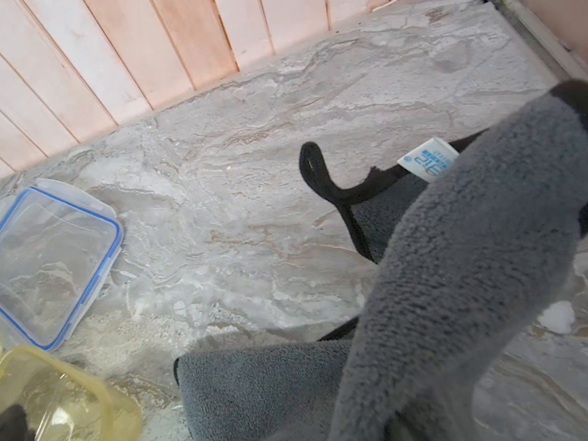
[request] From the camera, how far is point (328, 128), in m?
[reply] 0.366 metres or so.
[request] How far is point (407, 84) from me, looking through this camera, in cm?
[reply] It's about 36.8 centimetres away.
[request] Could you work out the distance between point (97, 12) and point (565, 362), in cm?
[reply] That's roughly 51.4 centimetres.
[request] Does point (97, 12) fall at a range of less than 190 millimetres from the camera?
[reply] no
